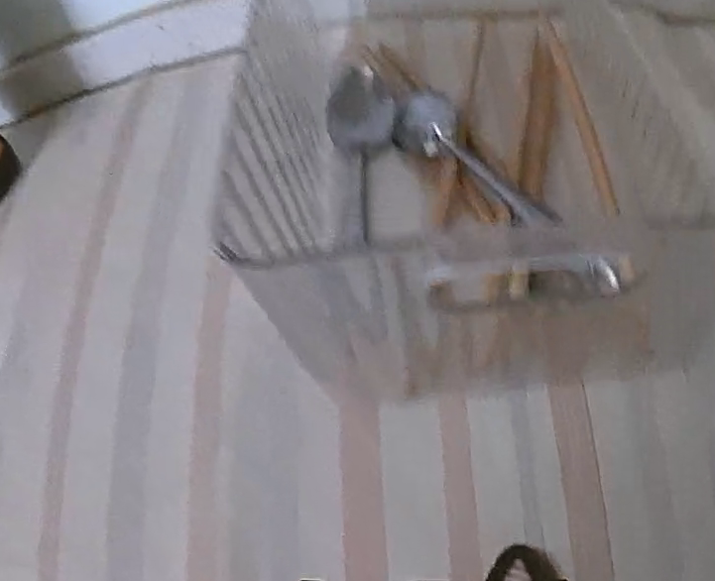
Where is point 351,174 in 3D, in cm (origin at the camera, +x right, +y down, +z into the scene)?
(-0.4, -5.8, 30.0)

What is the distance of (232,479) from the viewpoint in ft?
0.747

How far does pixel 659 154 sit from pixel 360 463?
0.194 meters

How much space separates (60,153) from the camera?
0.368 meters

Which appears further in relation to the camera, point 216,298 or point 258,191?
point 216,298

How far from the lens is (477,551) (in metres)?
0.197

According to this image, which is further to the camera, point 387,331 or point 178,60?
point 178,60

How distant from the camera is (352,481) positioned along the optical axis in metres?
0.219

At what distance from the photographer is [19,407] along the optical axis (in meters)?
0.266

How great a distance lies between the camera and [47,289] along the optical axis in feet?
0.996

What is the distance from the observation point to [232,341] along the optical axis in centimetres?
26.2

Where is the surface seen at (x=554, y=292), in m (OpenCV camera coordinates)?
(0.055, -0.001, 0.166)

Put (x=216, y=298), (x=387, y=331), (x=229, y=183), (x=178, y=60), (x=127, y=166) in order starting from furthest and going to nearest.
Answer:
(x=178, y=60)
(x=127, y=166)
(x=216, y=298)
(x=387, y=331)
(x=229, y=183)

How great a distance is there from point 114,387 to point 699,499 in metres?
0.251

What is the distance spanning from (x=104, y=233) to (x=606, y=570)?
0.293 m

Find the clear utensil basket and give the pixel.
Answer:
(487, 320)

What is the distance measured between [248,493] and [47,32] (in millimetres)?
354

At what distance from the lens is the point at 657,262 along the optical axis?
153 millimetres
